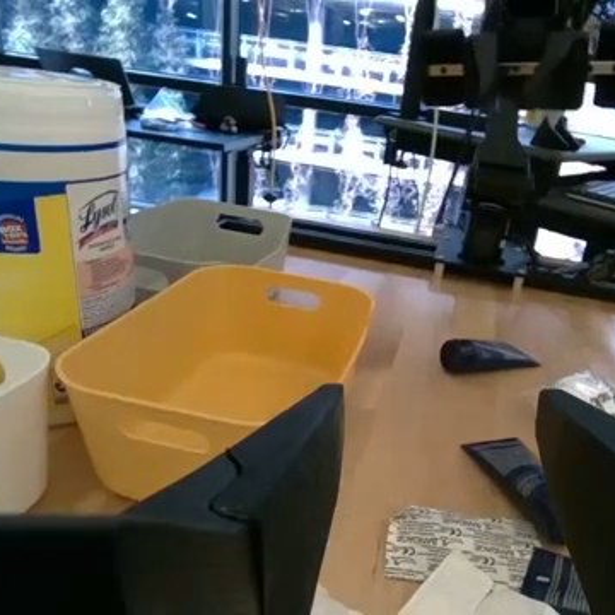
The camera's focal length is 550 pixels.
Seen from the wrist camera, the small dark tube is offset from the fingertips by 2.7 inches to the right.
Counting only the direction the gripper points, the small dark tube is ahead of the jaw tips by 8.8 inches.
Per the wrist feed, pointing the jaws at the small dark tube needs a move down.
